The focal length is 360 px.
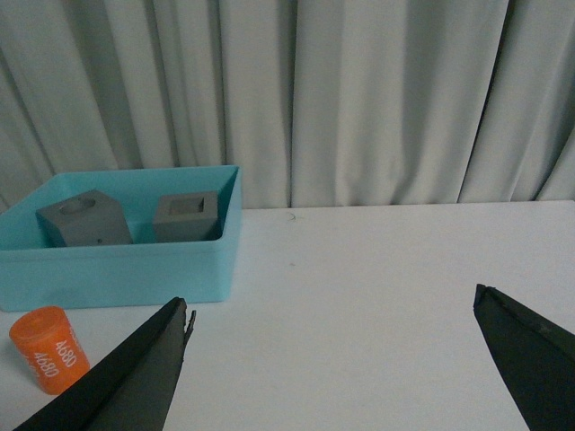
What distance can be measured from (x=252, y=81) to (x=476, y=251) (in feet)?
1.445

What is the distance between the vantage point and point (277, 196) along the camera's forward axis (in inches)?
27.00

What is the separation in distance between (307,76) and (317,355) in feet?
1.314

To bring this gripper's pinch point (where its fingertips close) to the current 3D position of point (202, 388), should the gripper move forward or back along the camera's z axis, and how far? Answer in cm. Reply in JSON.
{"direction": "forward", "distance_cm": 26.8}

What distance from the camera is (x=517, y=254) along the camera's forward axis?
1.801 feet

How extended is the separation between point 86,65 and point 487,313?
0.649m

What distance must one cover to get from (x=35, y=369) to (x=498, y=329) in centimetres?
41.0

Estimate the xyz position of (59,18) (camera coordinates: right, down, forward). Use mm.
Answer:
(-328, -289, 509)

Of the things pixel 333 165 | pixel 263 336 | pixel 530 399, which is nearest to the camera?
pixel 530 399

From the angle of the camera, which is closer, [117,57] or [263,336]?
[263,336]

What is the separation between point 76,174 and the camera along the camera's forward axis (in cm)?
61.6

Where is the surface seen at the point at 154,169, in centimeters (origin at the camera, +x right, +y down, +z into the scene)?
(-23.1, -8.7, 61.5)

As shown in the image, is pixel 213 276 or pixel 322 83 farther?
pixel 322 83

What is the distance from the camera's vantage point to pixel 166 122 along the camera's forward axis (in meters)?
0.604

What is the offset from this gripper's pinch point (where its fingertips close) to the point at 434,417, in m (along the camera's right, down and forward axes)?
(0.131, 0.165, 0.236)

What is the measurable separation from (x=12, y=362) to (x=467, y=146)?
0.713 m

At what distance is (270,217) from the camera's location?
2.168 feet

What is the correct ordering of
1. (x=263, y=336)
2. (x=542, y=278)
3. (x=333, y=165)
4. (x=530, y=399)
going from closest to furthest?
(x=530, y=399), (x=263, y=336), (x=542, y=278), (x=333, y=165)

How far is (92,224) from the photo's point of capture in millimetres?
520

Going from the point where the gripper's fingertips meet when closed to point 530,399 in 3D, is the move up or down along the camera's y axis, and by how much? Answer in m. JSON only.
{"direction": "down", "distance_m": 0.019}

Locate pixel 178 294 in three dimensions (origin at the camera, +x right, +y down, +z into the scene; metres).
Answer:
(-0.141, 0.096, 0.459)

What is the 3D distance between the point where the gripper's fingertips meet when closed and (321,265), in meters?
0.444

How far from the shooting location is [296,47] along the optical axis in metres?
0.530

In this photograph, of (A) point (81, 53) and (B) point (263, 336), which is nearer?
(B) point (263, 336)

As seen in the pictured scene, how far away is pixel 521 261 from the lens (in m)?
0.534

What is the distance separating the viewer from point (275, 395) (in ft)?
1.179

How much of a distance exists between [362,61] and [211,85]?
0.238 m
